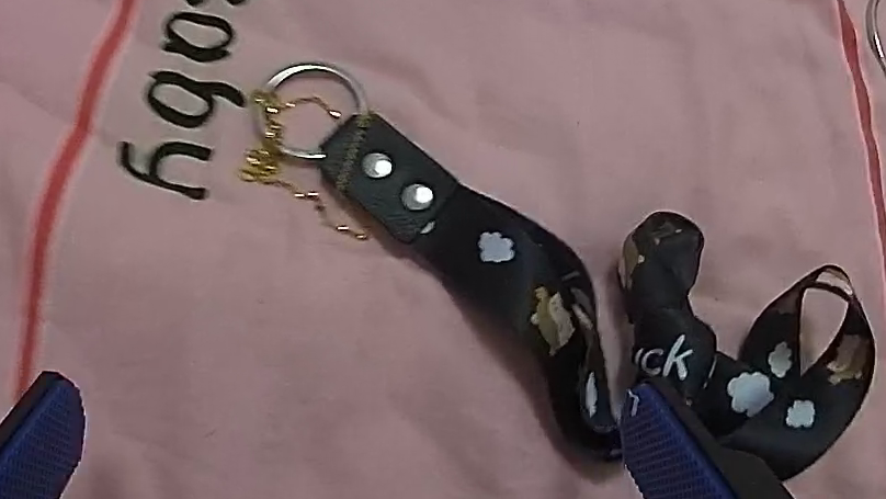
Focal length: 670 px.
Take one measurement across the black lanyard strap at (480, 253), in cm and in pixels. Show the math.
Real span ≈ 9.3 cm
Opposite edges: (348, 116), (608, 384)
Apparent span = √((608 − 348)² + (384 − 116)²) = 373 px
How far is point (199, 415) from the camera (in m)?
0.144
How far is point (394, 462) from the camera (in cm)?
14.3
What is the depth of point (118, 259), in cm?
15.5
